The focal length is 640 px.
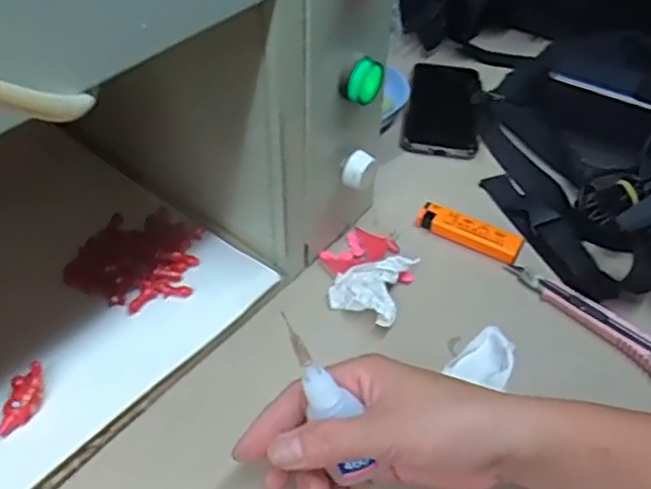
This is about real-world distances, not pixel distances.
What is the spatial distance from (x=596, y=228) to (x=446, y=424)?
0.244m

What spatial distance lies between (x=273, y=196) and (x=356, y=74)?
92 mm

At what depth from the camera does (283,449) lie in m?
0.310

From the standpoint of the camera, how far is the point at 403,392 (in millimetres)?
322

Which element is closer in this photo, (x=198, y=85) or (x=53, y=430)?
(x=53, y=430)

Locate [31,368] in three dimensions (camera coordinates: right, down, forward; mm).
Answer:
(-173, 73, 377)

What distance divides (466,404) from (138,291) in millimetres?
229

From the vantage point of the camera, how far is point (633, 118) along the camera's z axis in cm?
55.1

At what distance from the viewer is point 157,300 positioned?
42.8cm

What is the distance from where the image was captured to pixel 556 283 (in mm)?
459

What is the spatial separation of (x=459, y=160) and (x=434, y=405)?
293 millimetres

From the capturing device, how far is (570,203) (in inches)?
19.95

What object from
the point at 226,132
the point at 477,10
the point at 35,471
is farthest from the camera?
the point at 477,10

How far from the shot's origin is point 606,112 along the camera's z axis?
0.559m

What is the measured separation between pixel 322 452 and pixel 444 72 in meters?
0.458

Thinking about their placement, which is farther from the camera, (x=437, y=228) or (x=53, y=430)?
(x=437, y=228)

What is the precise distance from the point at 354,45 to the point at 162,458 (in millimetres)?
269

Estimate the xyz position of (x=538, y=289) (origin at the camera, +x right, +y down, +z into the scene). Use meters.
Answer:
(0.153, 0.033, 0.462)

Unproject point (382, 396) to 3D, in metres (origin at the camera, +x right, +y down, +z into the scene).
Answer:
(0.029, 0.076, 0.322)

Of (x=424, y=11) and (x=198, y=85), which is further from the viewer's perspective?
(x=424, y=11)

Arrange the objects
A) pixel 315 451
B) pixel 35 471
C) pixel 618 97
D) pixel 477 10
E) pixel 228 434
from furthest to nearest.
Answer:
pixel 477 10 > pixel 618 97 > pixel 228 434 > pixel 35 471 > pixel 315 451

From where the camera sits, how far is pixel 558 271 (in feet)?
1.532

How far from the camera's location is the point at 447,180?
1.786 feet
